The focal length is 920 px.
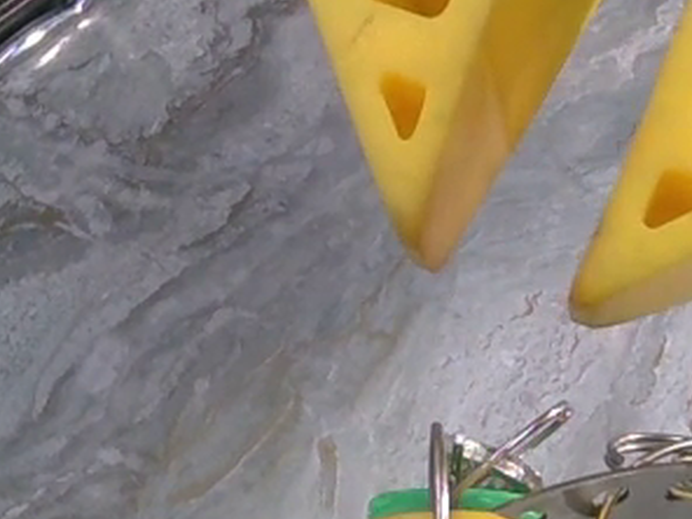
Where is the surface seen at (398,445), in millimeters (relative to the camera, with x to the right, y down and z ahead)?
(17, 58, 291)

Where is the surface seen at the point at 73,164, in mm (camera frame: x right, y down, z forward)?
(-115, -40, 399)

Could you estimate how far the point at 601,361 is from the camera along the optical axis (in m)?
0.299

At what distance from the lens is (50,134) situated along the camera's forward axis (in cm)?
41.4

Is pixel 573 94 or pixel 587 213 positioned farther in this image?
pixel 573 94

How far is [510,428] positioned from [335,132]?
15.9 centimetres

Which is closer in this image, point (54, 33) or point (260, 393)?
point (260, 393)

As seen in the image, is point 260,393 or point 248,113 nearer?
point 260,393

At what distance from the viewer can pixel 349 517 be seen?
27.8 cm

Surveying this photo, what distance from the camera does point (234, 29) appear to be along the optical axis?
1.472 feet

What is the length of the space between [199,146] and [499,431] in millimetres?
185

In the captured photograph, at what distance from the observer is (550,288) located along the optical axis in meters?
0.322

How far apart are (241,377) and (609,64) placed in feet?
0.702

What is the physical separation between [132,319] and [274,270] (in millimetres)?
54

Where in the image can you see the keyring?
(438, 466)

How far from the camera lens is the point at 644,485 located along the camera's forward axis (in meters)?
0.261

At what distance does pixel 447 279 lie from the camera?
1.086ft

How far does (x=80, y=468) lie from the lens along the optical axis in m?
0.302
